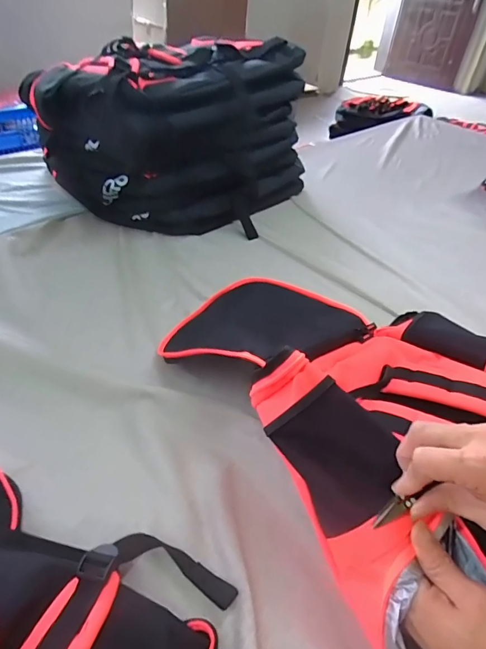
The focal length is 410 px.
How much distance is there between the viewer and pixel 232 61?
2.593 ft

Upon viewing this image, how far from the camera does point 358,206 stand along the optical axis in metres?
1.026

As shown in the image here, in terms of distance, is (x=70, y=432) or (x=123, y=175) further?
(x=123, y=175)

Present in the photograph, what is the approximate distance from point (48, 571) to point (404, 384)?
17.62 inches

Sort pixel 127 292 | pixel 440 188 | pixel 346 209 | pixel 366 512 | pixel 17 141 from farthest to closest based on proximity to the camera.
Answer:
pixel 17 141
pixel 440 188
pixel 346 209
pixel 127 292
pixel 366 512

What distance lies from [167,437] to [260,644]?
0.773ft

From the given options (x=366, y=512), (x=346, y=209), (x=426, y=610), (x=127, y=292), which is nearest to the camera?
(x=426, y=610)

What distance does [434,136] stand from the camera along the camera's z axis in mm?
1313

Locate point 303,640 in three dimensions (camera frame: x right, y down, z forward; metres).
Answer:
(0.056, 0.294, 0.384)

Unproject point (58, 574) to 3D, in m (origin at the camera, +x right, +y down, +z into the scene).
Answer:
(-0.173, 0.234, 0.386)

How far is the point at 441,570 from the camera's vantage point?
0.323m

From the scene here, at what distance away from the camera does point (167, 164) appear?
2.613ft

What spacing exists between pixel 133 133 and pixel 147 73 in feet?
0.329

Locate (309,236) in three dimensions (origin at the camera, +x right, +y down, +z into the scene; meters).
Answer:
(0.144, -0.189, 0.891)

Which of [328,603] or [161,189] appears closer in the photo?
[328,603]

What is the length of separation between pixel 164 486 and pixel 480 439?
0.341 metres

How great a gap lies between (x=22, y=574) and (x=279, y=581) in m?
0.244

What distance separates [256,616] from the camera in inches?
15.41

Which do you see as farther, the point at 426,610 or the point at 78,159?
the point at 78,159

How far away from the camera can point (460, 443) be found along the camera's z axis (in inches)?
12.47

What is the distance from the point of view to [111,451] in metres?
0.510

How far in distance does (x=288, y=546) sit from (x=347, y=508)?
0.349 feet

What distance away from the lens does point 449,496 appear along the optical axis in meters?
0.329
